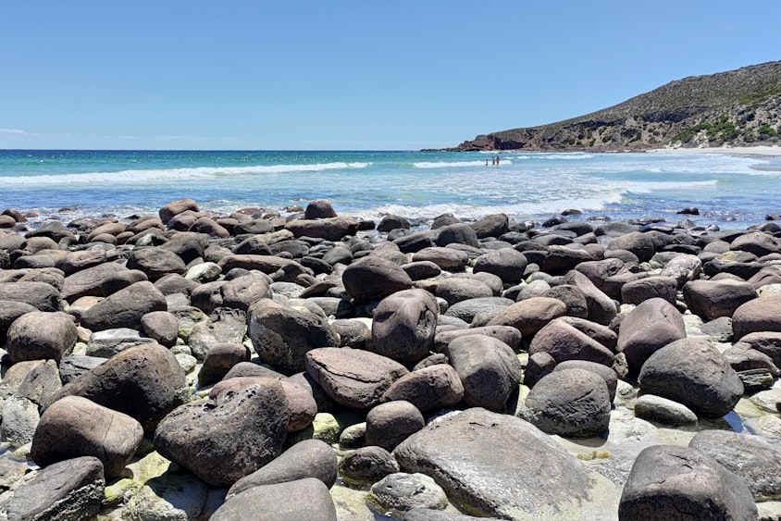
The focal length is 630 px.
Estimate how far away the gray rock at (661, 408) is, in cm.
371.7
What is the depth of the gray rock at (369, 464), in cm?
314.6
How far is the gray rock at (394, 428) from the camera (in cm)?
341.2
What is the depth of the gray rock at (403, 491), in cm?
292.4
